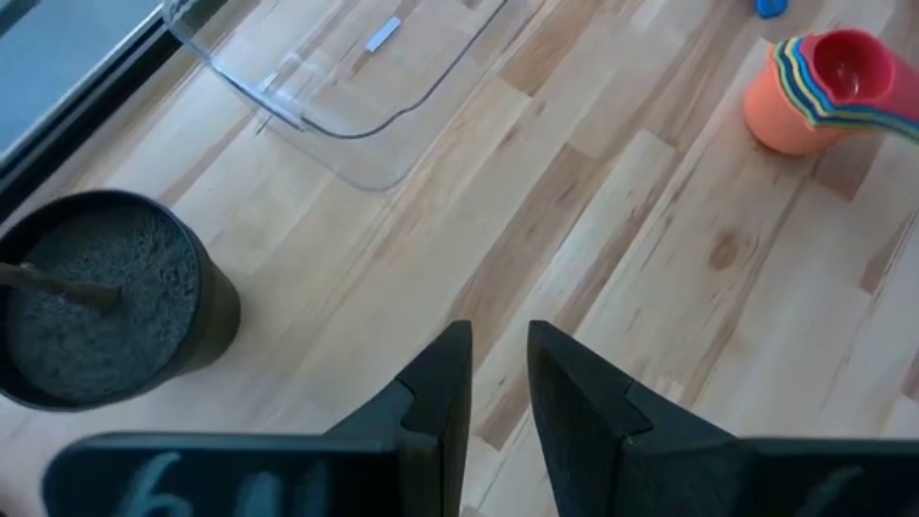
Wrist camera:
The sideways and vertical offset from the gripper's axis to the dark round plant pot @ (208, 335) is 7 inches to the left and 3 inches down.
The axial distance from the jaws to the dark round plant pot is 6 inches.
